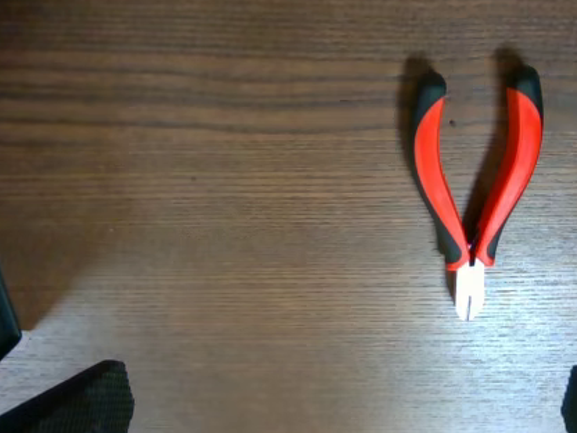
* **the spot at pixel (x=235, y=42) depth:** 17.4 cm
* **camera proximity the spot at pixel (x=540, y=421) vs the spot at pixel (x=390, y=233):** the spot at pixel (x=390, y=233)
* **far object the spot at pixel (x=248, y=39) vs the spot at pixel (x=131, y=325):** the spot at pixel (x=131, y=325)
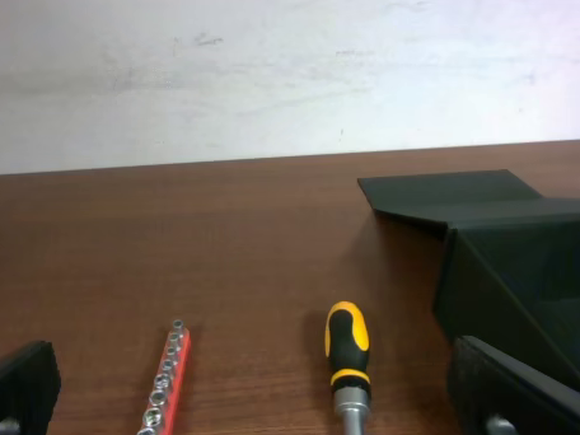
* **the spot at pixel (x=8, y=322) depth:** 32.8 cm
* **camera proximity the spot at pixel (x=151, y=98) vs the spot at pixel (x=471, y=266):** the spot at pixel (x=471, y=266)
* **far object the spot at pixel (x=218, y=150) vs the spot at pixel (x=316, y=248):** the spot at pixel (x=218, y=150)
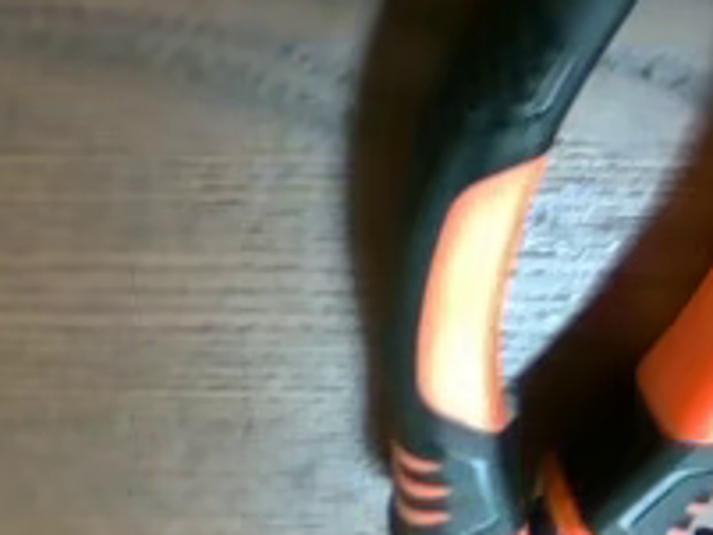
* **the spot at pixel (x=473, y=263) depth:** 12.8 cm
